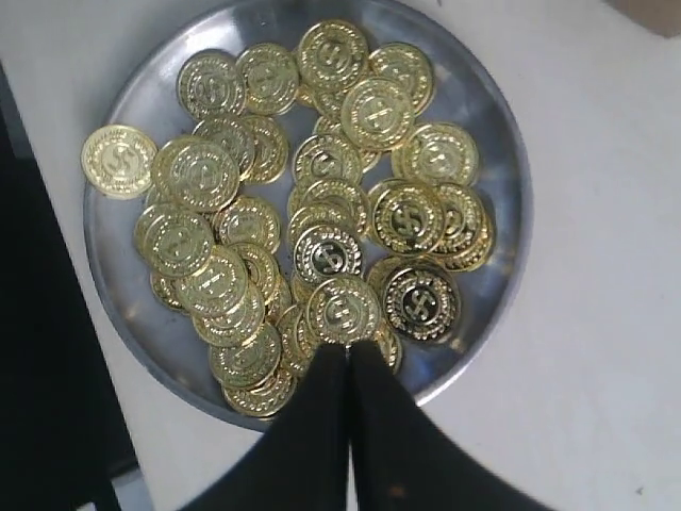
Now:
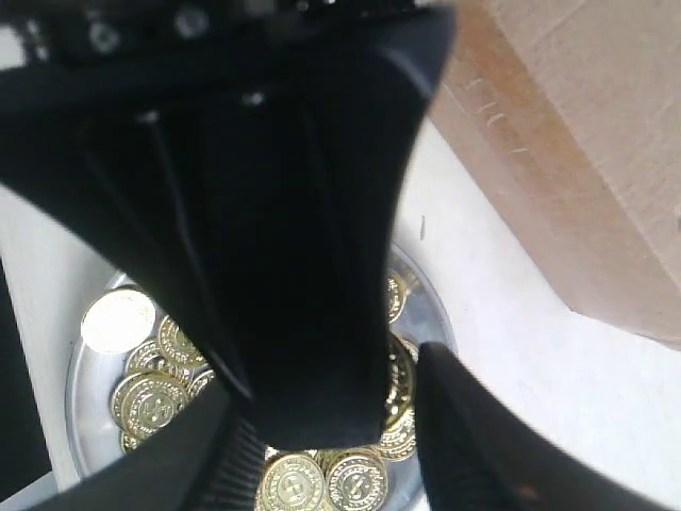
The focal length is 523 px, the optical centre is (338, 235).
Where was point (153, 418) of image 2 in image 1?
[176, 249]
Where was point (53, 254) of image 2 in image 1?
[67, 104]
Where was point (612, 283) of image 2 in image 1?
out of view
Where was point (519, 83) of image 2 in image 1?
out of view
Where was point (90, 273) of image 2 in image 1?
[101, 115]
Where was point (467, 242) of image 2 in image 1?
out of view
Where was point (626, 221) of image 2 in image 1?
out of view
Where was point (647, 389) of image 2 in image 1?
out of view
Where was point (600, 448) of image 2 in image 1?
out of view
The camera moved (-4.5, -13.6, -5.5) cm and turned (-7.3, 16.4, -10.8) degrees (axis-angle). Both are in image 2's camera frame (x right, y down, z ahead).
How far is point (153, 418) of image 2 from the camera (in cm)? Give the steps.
Same point in image 1: (176, 249)
Lens distortion: small
Corrected for the turn = (176, 249) rotated by (7.3, -16.4, 10.8) degrees = (-4, 128)
Disparity in y = 128 - 418 = -290 px
Pixels from centre = 128 - 235 = -107 px
Depth = (focal length * move down - pixels from centre * move ahead) / disparity = (523 * (-13.6) - (-107) * (-5.5)) / (-290) = (-7112.8 - 588.5) / (-290) = -7701.3 / (-290) = 26.6 cm
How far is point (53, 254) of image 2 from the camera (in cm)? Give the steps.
Same point in image 1: (67, 104)
Lens distortion: small
Corrected for the turn = (67, 104) rotated by (7.3, -16.4, 10.8) degrees = (-138, -90)
Disparity in y = -90 - 254 = -344 px
Pixels from centre = -90 - 235 = -325 px
Depth = (focal length * move down - pixels from centre * move ahead) / disparity = (523 * (-13.6) - (-325) * (-5.5)) / (-344) = (-7112.8 - 1787.5) / (-344) = -8900.3 / (-344) = 25.9 cm
